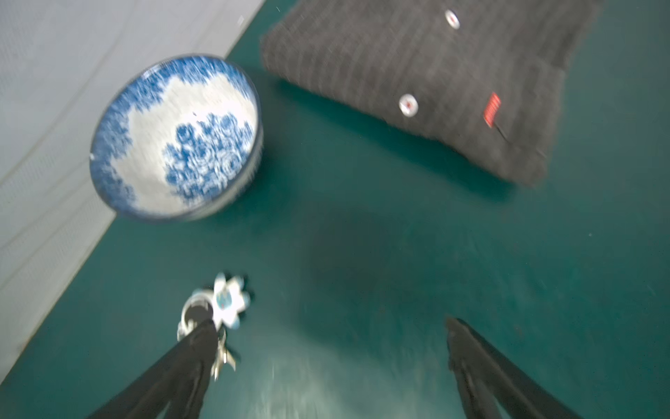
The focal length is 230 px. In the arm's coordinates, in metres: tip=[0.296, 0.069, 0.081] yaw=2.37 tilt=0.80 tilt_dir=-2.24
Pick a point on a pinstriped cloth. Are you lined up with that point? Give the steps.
Pinstriped cloth: at (361, 51)
Going straight down, the gripper lands at: (340, 319)
Gap right in the image: about 0.023 m
Gap up in the image: about 0.179 m
Image right, in the arm's axes = (cos(yaw), sin(yaw)) = (cos(2.37), sin(2.37)) = (-0.717, 0.697)
Image up, in the arm's axes = (-sin(yaw), cos(yaw)) = (-0.697, -0.717)
Move = gap right * image right + gap up * image up = 0.023 * (-0.717, 0.697) + 0.179 * (-0.697, -0.717) = (-0.141, -0.112) m
Goal = tip + move = (0.296, 0.069) + (-0.141, -0.112) = (0.155, -0.043) m
Length of the move = sqrt((-0.141)^2 + (-0.112)^2) = 0.180 m
Lined up (within 0.02 m)? 0.180 >= 0.02, so no
